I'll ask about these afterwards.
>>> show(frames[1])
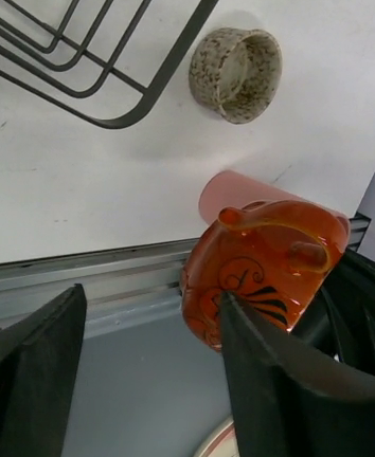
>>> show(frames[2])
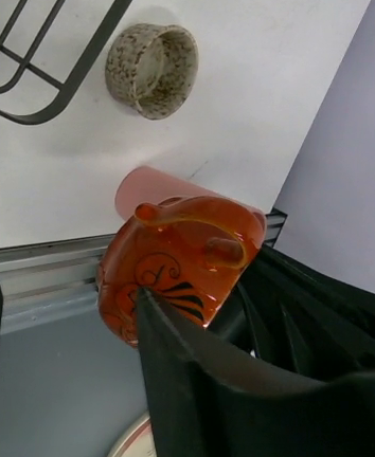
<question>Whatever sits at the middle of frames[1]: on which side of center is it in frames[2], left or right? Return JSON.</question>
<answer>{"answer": "left"}</answer>
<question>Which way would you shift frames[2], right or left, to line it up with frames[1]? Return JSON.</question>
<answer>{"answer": "right"}</answer>
